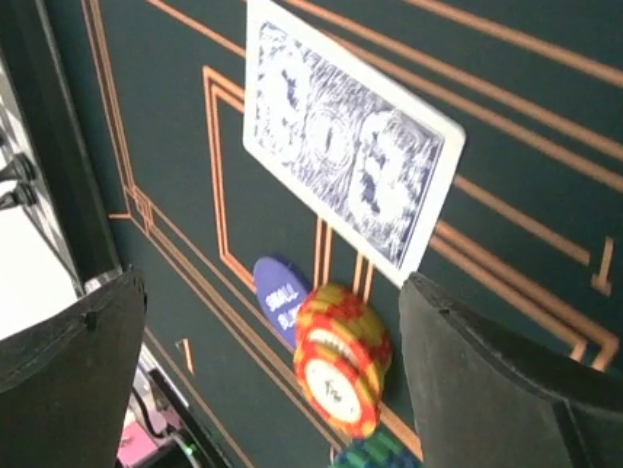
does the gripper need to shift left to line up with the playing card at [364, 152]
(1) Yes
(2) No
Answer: 2
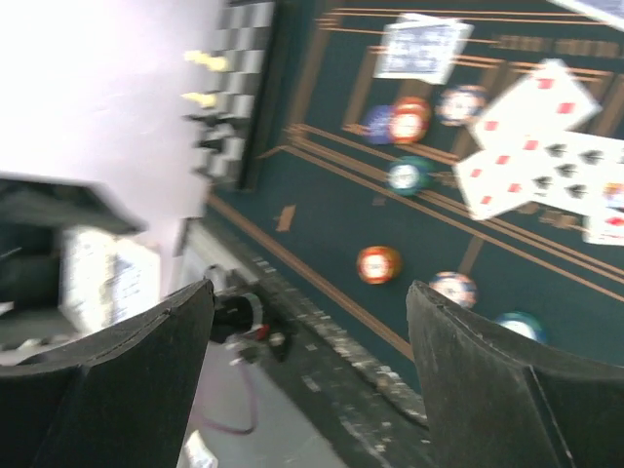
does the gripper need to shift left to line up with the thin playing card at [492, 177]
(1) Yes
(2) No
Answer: 2
